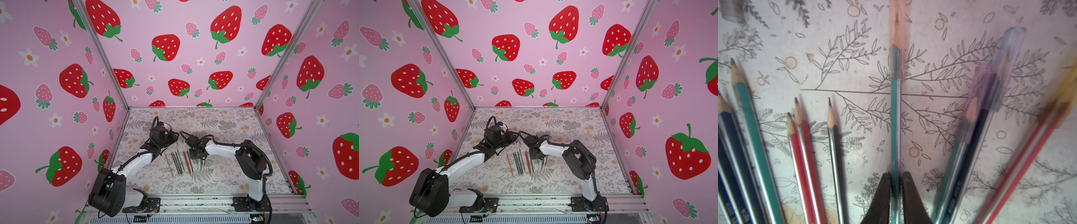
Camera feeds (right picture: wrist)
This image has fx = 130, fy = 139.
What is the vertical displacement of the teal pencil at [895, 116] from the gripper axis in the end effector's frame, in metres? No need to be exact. 0.04 up
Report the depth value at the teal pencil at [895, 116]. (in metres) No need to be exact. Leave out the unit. 0.09
